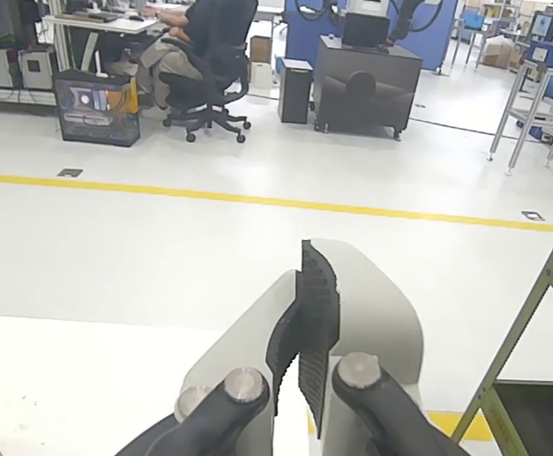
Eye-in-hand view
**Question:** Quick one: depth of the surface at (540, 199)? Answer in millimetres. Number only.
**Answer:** 2176

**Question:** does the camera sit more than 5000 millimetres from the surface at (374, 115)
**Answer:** nope

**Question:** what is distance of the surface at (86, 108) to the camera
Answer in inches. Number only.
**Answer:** 85.8

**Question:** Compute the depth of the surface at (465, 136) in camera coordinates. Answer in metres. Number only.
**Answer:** 2.851

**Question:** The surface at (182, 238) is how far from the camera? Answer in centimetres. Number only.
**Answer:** 153.4

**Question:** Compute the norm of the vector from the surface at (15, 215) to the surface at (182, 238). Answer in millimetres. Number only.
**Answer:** 599

